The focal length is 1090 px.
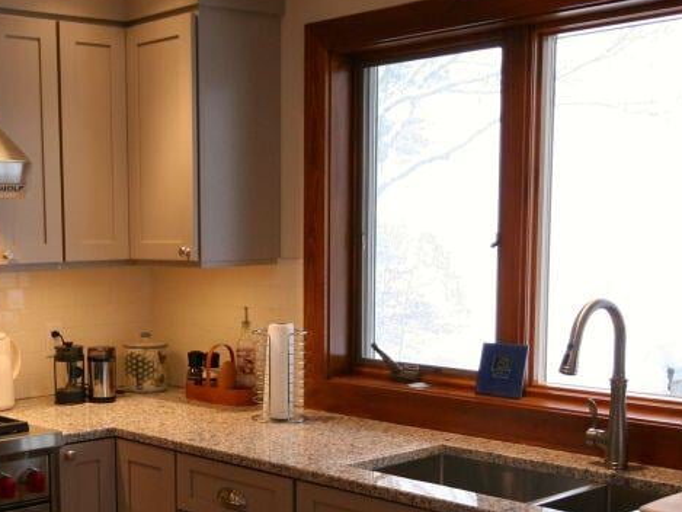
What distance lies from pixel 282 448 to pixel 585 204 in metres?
1.07

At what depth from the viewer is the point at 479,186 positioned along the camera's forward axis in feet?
11.0

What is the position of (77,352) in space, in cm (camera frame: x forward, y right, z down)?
(365, -90, 33)

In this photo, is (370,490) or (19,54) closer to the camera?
(370,490)

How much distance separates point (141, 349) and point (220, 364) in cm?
34

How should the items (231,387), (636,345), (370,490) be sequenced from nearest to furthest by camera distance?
1. (370,490)
2. (636,345)
3. (231,387)

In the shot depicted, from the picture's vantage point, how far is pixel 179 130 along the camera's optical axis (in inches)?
139

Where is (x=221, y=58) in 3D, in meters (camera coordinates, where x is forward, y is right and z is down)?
(3.55, -0.39, -0.63)

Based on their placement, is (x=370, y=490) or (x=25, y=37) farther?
(x=25, y=37)

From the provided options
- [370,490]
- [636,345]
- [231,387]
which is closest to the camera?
[370,490]

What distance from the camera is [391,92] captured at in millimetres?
3598

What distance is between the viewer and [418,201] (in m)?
3.53

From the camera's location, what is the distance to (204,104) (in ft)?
11.5

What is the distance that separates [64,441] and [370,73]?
5.04ft

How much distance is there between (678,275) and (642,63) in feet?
1.83

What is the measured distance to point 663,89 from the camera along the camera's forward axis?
301 centimetres

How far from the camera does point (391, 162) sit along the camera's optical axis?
360cm

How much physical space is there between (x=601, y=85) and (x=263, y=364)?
1281mm

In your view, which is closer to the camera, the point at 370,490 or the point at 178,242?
the point at 370,490

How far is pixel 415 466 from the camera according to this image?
9.93ft

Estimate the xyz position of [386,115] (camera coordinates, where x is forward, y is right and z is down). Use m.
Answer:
(3.62, 0.13, -0.44)

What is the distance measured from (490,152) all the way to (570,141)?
24 cm

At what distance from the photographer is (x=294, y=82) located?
3.69 meters
